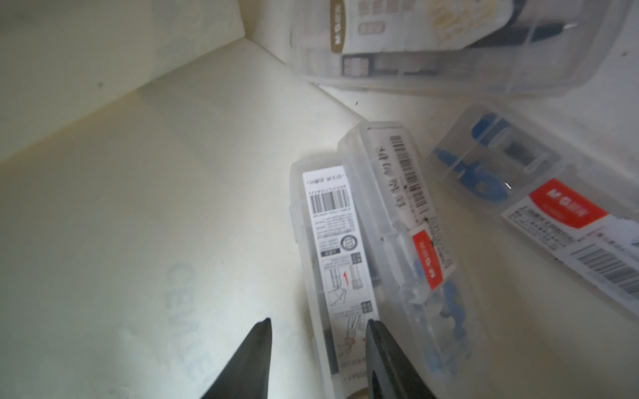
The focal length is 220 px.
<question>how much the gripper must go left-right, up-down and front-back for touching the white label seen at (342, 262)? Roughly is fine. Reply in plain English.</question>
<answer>Looks like 1 cm right, 1 cm up and 3 cm forward.</answer>
